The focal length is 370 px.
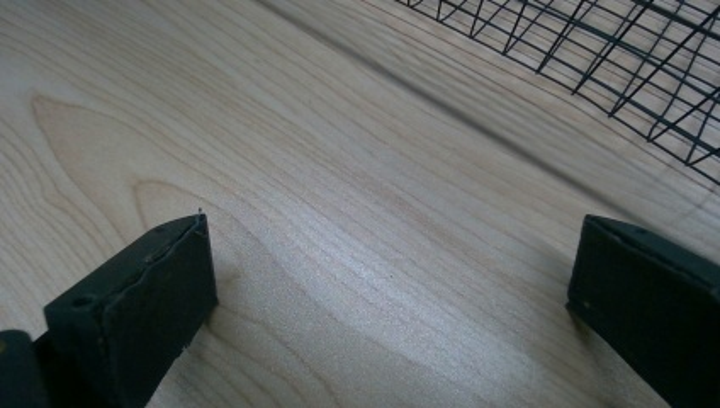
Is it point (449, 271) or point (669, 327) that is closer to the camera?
point (669, 327)

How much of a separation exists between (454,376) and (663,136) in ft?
0.342

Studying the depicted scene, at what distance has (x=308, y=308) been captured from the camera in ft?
0.312

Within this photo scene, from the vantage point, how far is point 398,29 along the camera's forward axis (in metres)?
0.142

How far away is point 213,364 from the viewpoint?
8.9cm

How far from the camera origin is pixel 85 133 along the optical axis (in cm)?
12.1

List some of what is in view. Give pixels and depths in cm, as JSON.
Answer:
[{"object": "basket", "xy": [593, 58], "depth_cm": 13.5}]

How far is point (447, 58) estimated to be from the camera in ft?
0.443

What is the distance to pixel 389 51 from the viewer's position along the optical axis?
13.6 centimetres

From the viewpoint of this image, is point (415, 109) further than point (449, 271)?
Yes

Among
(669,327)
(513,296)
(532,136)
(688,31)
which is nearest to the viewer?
(669,327)

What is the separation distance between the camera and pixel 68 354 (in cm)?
5.3

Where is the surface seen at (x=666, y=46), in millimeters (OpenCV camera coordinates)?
(116, -59, 138)

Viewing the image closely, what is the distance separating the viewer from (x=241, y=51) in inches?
5.38

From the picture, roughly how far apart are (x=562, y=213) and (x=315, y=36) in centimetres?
10.6

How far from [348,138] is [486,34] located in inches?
2.81

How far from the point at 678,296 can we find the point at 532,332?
0.122ft

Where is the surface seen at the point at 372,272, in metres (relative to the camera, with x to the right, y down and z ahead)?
(0.004, 0.019, 0.099)
